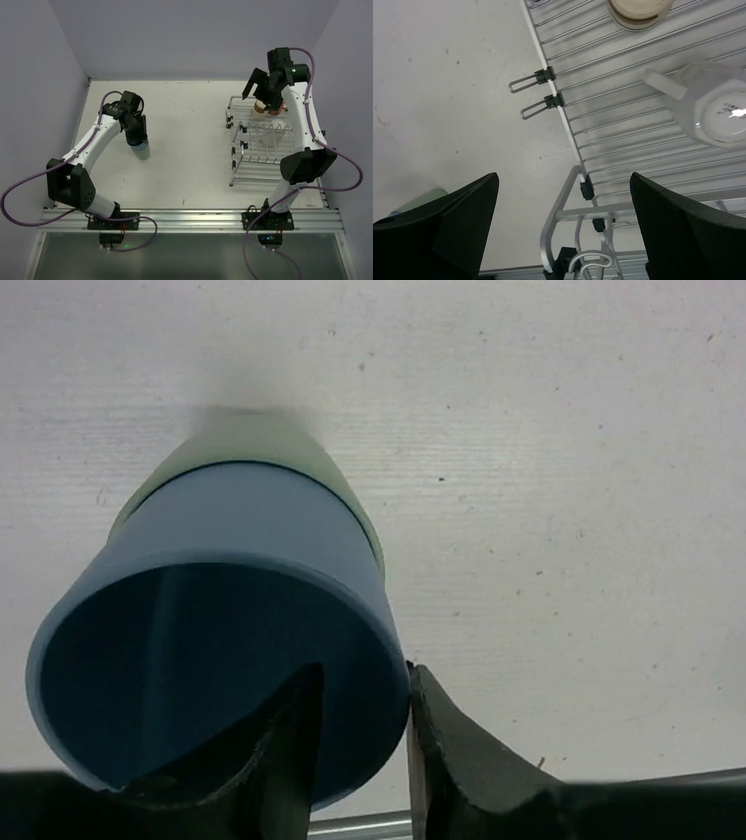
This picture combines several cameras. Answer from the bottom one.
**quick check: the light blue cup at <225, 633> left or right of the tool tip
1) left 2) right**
1) left

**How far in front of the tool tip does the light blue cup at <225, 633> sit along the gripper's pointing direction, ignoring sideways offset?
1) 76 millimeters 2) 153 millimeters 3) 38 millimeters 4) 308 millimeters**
3) 38 millimeters

